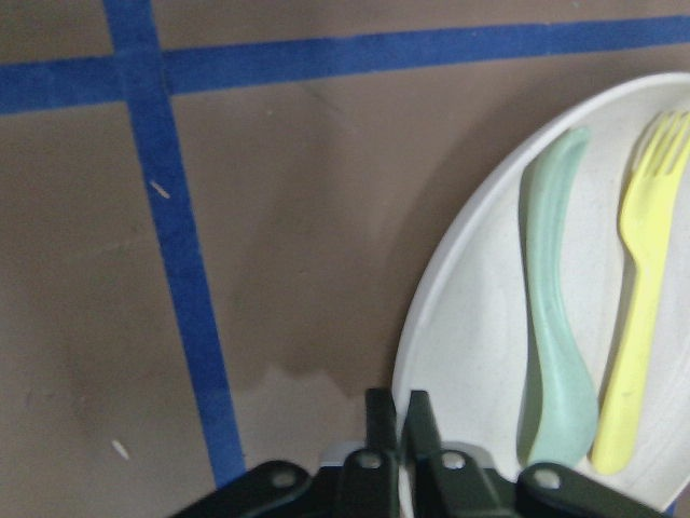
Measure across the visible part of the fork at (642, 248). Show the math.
Physical span ≈ 14.3 cm
Endpoints: (600, 471), (668, 113)
Span in pixels = sqrt((668 - 600)^2 + (471 - 113)^2) = 364 px
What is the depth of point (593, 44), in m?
0.179
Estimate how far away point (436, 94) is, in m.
0.156
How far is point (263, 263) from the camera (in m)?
0.147
